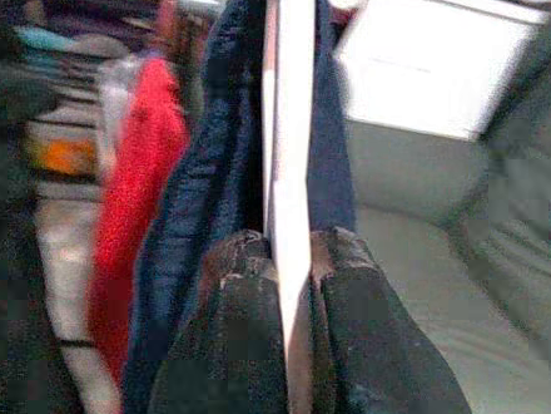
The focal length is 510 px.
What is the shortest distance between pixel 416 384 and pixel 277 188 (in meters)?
0.04

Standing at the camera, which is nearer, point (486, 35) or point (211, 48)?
point (211, 48)

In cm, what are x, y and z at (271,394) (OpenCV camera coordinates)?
(-0.1, 2.2, 5.8)

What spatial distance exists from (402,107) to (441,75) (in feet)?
0.30

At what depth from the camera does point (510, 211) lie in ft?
2.91

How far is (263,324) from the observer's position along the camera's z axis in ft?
0.21

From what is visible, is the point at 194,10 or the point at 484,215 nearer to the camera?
the point at 194,10

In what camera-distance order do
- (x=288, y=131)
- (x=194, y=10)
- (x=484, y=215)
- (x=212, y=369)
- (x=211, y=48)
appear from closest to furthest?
(x=212, y=369)
(x=288, y=131)
(x=211, y=48)
(x=194, y=10)
(x=484, y=215)

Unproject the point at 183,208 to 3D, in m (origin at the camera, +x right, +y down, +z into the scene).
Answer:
(-0.028, 0.001, 0.152)

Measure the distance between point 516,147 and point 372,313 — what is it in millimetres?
992

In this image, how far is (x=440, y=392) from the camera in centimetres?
6.1

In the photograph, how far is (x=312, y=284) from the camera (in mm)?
78

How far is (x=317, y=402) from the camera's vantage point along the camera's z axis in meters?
0.07

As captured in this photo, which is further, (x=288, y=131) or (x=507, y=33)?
(x=507, y=33)

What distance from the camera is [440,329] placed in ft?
2.48

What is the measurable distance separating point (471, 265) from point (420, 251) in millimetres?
90

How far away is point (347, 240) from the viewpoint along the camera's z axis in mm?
83

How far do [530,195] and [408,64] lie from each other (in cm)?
31.9

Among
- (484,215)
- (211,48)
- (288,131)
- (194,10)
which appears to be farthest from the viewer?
(484,215)

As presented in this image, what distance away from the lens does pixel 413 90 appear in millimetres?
991

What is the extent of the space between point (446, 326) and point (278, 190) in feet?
2.46

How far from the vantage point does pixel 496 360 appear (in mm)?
730

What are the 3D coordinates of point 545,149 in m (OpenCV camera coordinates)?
(0.460, -0.097, 0.887)
